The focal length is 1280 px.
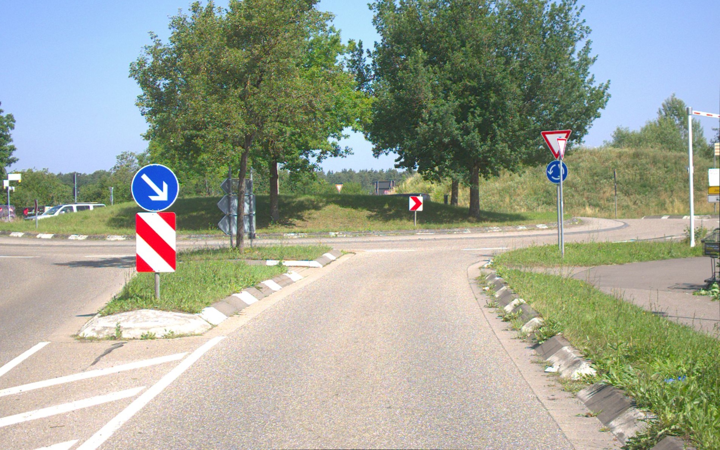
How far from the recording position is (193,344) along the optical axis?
13519 mm

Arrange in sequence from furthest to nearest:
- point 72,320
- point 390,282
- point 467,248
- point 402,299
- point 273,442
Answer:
point 467,248, point 390,282, point 402,299, point 72,320, point 273,442

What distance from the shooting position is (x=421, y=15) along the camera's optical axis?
49815 mm

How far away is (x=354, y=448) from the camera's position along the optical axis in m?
7.85

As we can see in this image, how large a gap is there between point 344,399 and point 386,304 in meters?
8.86

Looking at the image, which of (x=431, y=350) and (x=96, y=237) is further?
(x=96, y=237)

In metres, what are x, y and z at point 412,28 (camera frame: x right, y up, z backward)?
(2.07, 7.24, -48.69)

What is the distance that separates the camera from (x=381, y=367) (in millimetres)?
11600

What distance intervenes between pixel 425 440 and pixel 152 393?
2793 mm

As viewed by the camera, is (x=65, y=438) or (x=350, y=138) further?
(x=350, y=138)

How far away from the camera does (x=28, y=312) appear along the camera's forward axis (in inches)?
722

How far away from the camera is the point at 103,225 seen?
156 feet

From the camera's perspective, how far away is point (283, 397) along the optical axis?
32.5ft

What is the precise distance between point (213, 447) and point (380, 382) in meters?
3.02

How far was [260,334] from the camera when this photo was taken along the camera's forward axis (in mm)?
14542

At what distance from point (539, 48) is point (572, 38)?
4.75 ft

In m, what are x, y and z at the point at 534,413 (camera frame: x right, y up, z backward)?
(1.28, -1.39, -9.32)

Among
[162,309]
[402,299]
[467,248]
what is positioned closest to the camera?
[162,309]

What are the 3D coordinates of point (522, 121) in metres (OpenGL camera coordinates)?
(5.93, 3.51, -46.06)

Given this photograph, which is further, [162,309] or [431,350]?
[162,309]

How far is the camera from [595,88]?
153ft

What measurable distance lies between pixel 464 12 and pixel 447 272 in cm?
2387

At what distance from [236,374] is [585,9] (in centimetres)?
3842
